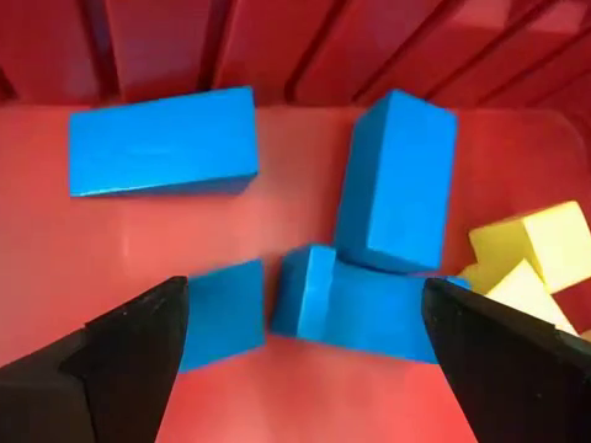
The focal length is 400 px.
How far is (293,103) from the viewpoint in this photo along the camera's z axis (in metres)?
0.17

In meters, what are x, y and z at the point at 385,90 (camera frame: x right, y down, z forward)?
(0.037, -0.055, 0.169)

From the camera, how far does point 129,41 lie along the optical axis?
0.367ft

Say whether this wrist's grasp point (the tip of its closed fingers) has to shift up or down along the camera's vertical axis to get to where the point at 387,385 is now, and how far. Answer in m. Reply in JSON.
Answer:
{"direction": "down", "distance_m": 0.045}

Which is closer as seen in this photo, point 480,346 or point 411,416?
point 480,346

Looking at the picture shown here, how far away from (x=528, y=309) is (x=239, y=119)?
0.13 meters

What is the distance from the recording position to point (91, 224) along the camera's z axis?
134 mm

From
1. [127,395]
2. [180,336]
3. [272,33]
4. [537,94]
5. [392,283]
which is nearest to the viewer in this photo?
[127,395]

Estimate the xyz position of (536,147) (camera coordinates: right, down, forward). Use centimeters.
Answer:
(12.3, -3.8, 21.2)

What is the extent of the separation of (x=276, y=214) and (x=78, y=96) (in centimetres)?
8.4

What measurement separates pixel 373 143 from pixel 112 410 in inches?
4.74

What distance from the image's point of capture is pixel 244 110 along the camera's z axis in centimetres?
13.5

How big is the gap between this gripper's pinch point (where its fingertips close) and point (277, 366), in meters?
0.05

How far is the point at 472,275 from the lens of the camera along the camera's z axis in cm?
17.6

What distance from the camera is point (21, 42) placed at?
10.5 centimetres

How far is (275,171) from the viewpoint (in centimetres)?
16.2

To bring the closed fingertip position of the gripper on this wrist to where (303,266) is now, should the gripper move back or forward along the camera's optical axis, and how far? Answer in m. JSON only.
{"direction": "forward", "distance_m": 0.026}

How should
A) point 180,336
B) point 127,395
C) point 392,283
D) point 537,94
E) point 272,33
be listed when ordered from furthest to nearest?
point 537,94
point 392,283
point 272,33
point 180,336
point 127,395

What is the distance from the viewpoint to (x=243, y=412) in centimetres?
13.8

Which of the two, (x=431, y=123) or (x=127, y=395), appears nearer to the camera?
(x=127, y=395)

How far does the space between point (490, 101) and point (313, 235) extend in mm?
113

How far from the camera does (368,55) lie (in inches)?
5.57

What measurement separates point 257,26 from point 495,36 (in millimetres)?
85

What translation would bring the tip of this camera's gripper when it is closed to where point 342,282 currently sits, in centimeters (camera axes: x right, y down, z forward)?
(1.4, 0.2, 3.5)

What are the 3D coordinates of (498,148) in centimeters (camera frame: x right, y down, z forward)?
(10.0, -3.6, 20.4)

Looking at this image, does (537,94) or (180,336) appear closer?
(180,336)

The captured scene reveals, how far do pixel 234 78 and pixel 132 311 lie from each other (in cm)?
9.3
